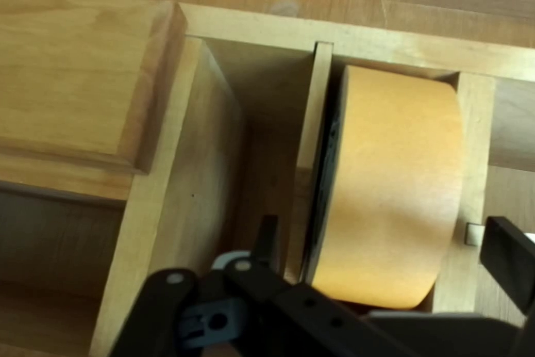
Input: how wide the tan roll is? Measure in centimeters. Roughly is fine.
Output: 5
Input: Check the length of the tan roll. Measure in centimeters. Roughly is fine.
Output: 11
